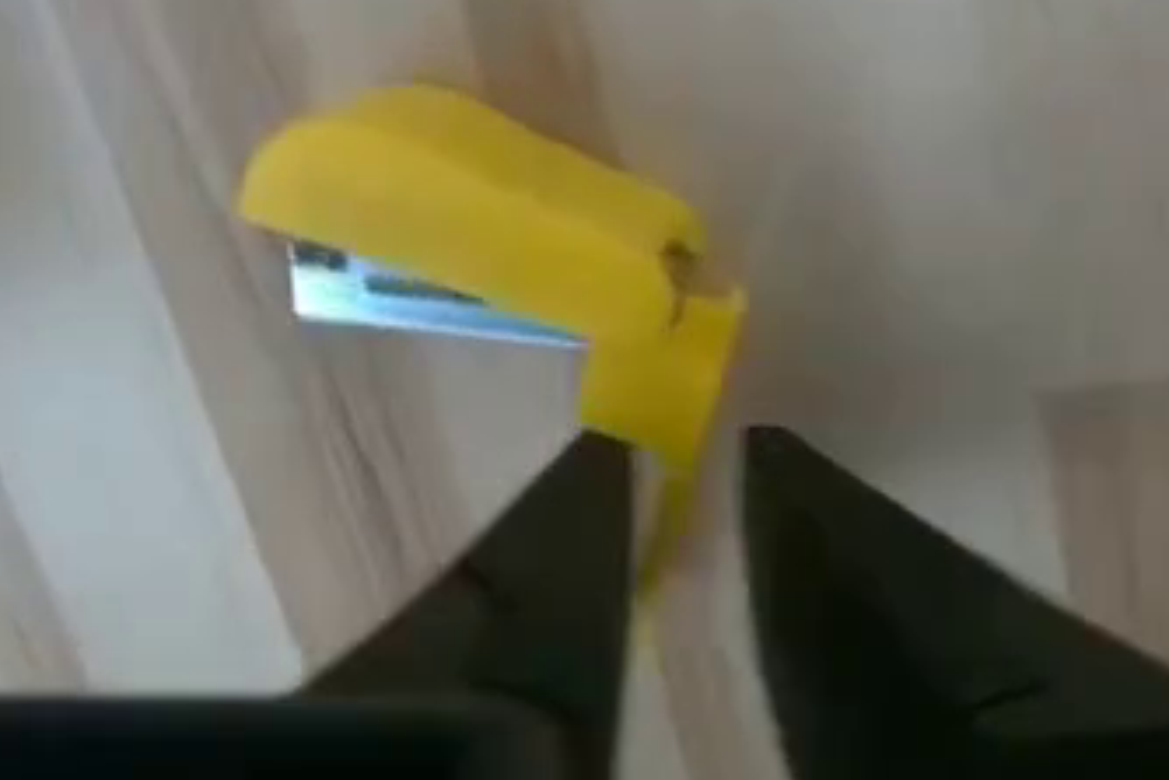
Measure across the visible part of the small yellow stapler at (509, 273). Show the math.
Real size ≈ 4.4 cm
Opposite edges: (313, 116), (704, 428)
Apparent size = sqrt((704 - 313)^2 + (428 - 116)^2) = 500 px
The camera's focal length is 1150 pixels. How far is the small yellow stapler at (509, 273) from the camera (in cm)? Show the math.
Distance = focal length * real size / apparent size = 1150 * 4.4 / 500 = 10.1 cm
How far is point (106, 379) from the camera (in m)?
0.132
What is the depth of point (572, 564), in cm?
7.5
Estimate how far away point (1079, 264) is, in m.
0.099
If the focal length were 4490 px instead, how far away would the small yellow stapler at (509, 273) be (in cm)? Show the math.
Distance = focal length * real size / apparent size = 4490 * 4.4 / 500 = 39.5 cm
